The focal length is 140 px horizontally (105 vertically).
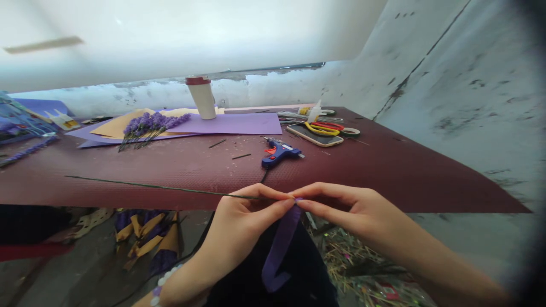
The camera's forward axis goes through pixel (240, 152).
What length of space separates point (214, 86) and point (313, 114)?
50.4 cm

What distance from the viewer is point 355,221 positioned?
0.404 ft

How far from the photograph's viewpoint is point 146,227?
0.907 meters

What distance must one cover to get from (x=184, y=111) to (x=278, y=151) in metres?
0.534

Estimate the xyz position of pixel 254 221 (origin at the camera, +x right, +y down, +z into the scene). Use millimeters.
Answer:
(14, 92, 136)

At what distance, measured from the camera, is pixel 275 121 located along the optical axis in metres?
0.503

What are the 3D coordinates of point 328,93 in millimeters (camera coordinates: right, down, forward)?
(469, -420, 721)

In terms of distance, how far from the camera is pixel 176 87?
672 millimetres

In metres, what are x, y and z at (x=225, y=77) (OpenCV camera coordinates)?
(-0.068, -0.475, 0.639)

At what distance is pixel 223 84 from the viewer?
668mm

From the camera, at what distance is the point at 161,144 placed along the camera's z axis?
42.4 cm

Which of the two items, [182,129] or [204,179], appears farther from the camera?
[182,129]

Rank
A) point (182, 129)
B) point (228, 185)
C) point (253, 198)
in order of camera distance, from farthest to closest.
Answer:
point (182, 129), point (228, 185), point (253, 198)

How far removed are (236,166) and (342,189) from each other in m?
0.210

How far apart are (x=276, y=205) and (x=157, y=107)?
0.902 meters

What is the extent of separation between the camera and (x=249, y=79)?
652mm

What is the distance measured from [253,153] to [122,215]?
1.276 meters

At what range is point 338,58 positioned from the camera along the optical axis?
0.590 m

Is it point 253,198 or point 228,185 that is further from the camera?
point 228,185

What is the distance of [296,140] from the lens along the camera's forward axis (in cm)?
39.9

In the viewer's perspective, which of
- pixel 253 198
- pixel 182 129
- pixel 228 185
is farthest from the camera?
pixel 182 129

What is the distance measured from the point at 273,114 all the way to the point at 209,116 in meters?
0.267
